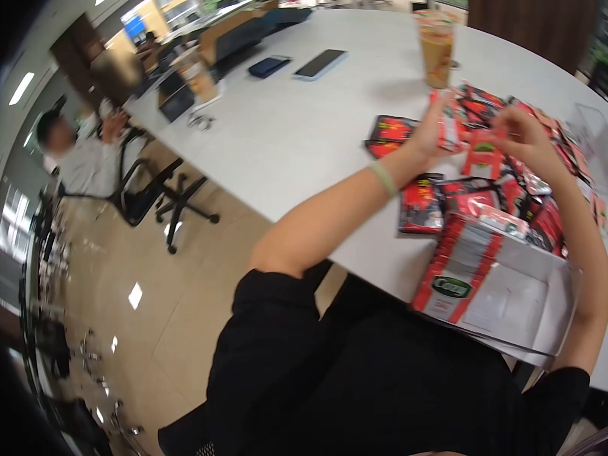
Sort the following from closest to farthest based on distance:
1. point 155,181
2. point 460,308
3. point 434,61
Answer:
point 460,308, point 434,61, point 155,181

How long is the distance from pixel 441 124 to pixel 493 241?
0.561 feet

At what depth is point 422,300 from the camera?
8.97 inches

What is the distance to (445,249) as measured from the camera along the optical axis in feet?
0.67

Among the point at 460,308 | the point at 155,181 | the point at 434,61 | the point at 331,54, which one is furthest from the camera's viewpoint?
the point at 155,181

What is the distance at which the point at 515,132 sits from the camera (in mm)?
192

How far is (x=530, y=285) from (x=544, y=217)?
0.330 ft

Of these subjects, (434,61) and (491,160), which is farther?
(434,61)

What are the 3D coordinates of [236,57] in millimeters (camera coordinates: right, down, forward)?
(-293, -655, 711)

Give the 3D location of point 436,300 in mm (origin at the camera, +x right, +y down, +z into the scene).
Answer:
(143, 84, 221)

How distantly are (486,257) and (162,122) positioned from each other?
83.7cm

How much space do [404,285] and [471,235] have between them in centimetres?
10.4

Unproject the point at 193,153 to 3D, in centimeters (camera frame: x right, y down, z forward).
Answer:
(-27.0, -16.9, 49.5)

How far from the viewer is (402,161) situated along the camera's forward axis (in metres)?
0.27

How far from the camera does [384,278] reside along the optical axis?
27.1 cm

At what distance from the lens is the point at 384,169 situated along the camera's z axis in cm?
27.2

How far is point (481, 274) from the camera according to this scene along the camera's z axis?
18.7 cm

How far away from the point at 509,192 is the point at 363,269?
0.815 ft

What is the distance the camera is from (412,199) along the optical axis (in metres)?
0.29

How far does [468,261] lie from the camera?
7.58 inches

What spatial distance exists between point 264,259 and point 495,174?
0.31m

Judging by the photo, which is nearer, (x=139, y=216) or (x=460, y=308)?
(x=460, y=308)
